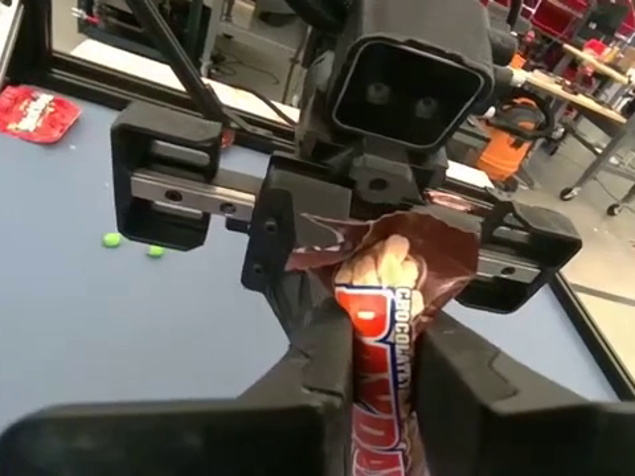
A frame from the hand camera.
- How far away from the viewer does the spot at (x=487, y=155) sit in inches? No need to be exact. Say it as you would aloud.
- one hundred twelve inches
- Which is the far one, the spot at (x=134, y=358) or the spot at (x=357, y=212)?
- the spot at (x=134, y=358)
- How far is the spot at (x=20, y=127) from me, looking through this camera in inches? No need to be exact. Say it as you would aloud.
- eighteen inches
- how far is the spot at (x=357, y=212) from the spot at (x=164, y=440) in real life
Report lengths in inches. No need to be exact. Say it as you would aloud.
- five inches
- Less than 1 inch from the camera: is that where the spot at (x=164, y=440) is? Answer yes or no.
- no
